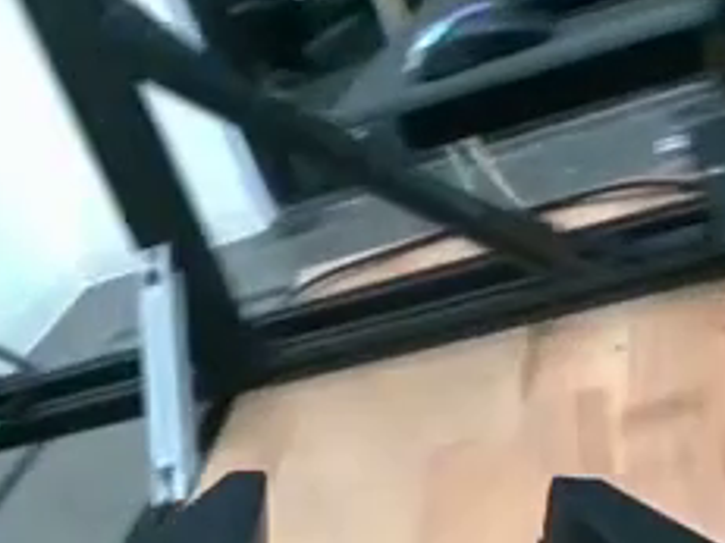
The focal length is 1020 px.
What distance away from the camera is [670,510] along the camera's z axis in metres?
0.402

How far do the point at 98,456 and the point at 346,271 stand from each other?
0.723ft

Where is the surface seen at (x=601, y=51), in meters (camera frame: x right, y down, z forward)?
(0.193, -0.178, 0.851)

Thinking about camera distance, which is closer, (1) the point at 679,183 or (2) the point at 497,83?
(1) the point at 679,183

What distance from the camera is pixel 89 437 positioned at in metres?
0.665

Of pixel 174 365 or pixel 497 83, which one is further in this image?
pixel 497 83

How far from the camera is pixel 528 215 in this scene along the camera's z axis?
0.574 m

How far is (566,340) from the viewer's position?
1.817ft

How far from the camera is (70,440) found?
0.671 metres

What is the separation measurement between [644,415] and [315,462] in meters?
0.169

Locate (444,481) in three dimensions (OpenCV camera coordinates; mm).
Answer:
(38, 98, 474)

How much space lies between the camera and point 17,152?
2.453 m

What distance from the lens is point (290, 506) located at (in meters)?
0.500

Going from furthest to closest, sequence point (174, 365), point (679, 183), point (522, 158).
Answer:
point (522, 158), point (679, 183), point (174, 365)

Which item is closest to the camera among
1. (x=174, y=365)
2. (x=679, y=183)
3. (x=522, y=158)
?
(x=174, y=365)

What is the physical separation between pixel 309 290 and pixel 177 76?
19.5cm

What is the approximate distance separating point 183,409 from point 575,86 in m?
0.469

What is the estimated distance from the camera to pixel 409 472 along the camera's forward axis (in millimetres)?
490

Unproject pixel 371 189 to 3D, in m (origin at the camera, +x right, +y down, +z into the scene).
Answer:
(0.005, -0.045, 0.574)

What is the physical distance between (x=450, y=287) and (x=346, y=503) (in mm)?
178

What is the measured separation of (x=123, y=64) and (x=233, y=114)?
0.217ft

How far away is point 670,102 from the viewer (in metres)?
0.853
